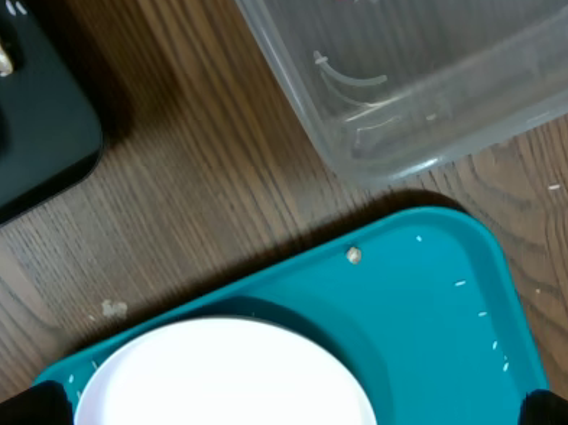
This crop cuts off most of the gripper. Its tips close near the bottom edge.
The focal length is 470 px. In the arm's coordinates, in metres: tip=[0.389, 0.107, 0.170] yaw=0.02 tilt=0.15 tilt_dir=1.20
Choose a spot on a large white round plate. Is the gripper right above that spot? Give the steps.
Large white round plate: pixel (226, 415)
Where the gripper would land: (278, 203)
Gap right in the picture ~ -0.035 m
Gap up in the picture ~ -0.137 m
Picture right, in the arm's axes = (cos(yaw), sin(yaw)) = (cos(0.02), sin(0.02)) = (1.000, 0.020)
Picture up, in the arm's axes = (-sin(yaw), cos(yaw)) = (-0.020, 1.000)
Move = gap right * picture right + gap up * picture up = -0.035 * (1.000, 0.020) + (-0.137) * (-0.020, 1.000) = (-0.032, -0.138) m
Goal = tip + move = (0.389, 0.107) + (-0.032, -0.138) = (0.357, -0.031) m
Distance to move = sqrt((-0.032)**2 + (-0.138)**2) = 0.142 m
Lined up (within 0.02 m)? 0.142 >= 0.02, so no
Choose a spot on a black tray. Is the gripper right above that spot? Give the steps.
Black tray: pixel (29, 112)
Where the gripper would land: (278, 203)
Gap right in the picture ~ -0.127 m
Gap up in the picture ~ 0.050 m
Picture right, in the arm's axes = (cos(yaw), sin(yaw)) = (cos(0.02), sin(0.02)) = (1.000, 0.020)
Picture up, in the arm's axes = (-sin(yaw), cos(yaw)) = (-0.020, 1.000)
Move = gap right * picture right + gap up * picture up = -0.127 * (1.000, 0.020) + 0.050 * (-0.020, 1.000) = (-0.128, 0.047) m
Goal = tip + move = (0.389, 0.107) + (-0.128, 0.047) = (0.261, 0.154) m
Distance to move = sqrt((-0.128)**2 + 0.047**2) = 0.136 m
Lined up (within 0.02 m)? 0.136 >= 0.02, so no
